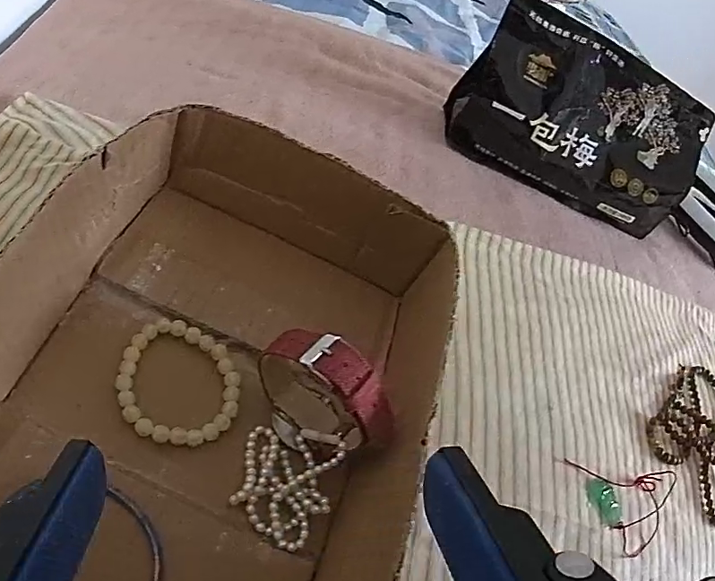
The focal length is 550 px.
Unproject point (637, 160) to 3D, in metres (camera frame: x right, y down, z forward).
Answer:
(0.261, -0.118, 0.453)

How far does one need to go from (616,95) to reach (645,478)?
0.309 metres

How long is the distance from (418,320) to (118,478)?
160 millimetres

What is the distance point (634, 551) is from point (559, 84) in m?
0.353

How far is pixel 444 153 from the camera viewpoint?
45.4cm

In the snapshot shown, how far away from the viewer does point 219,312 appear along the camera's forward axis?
266 millimetres

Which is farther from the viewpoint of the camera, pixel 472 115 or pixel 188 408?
pixel 472 115

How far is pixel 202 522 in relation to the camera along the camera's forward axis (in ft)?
0.672

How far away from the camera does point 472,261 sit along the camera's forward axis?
0.377 metres

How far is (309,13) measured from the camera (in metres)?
0.576

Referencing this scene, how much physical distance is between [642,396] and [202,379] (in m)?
0.307

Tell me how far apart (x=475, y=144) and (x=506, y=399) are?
0.788ft

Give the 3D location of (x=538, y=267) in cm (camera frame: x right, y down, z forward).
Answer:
(13.7, -1.8, 40.1)

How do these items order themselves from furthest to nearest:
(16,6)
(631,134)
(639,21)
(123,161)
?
1. (639,21)
2. (631,134)
3. (16,6)
4. (123,161)

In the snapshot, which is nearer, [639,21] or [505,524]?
[505,524]

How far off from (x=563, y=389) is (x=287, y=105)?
0.291 meters

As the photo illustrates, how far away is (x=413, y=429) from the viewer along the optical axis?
215mm

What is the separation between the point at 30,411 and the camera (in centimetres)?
20.2

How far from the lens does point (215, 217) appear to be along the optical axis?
302 millimetres

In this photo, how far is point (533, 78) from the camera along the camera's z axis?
1.375ft

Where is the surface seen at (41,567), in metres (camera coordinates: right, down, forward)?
(-0.048, 0.044, 0.068)

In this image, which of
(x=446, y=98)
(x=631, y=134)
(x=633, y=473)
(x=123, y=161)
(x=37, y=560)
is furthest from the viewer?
(x=446, y=98)
